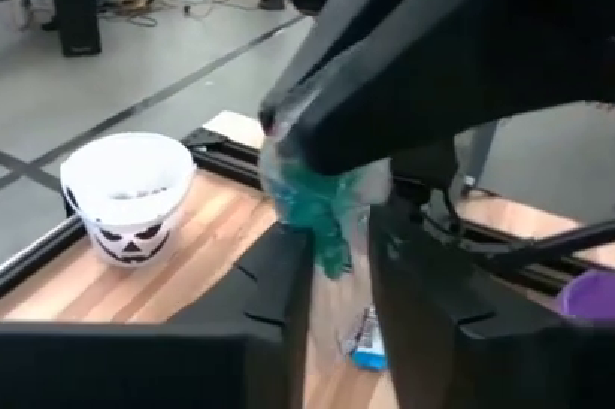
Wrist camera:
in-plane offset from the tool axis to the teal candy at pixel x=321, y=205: left 0.6 cm; up 1.3 cm
